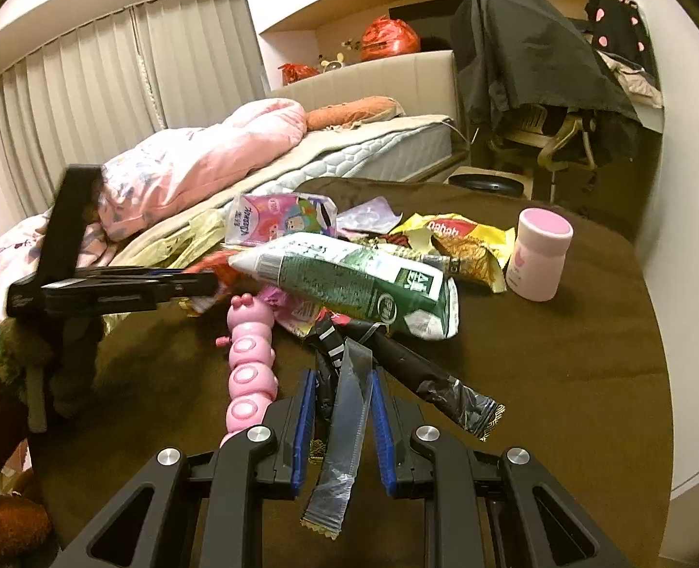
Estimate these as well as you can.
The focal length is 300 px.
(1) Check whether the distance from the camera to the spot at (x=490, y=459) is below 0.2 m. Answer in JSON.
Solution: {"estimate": true}
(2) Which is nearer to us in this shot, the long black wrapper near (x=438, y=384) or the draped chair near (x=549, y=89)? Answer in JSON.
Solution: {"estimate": "long black wrapper"}
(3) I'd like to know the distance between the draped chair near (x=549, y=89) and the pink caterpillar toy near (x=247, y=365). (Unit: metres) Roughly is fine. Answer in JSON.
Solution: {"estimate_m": 1.03}
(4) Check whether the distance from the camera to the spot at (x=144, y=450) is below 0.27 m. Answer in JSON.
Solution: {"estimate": true}
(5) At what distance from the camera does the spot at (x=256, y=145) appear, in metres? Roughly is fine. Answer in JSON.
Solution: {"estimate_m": 0.70}
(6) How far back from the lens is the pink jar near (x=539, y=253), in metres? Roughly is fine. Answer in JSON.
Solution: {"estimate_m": 0.21}
